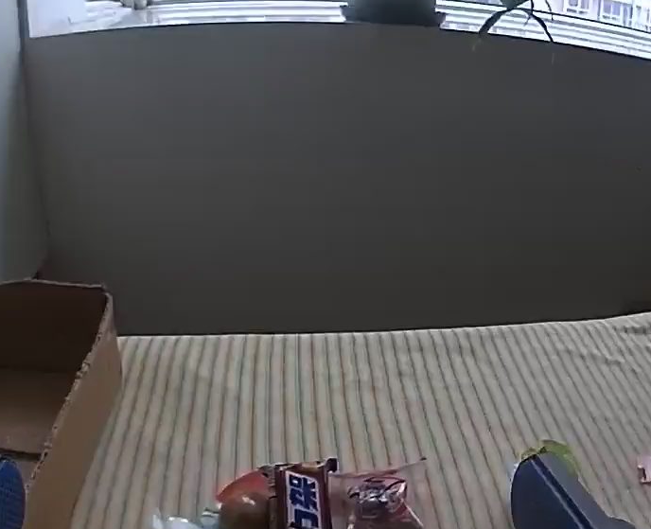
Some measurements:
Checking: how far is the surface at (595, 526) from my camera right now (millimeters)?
78 millimeters
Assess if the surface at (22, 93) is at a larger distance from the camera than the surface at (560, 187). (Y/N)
N
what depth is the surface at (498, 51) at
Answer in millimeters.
736 millimeters
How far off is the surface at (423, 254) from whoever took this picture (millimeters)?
857 millimeters
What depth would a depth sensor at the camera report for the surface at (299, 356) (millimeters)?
384 millimeters
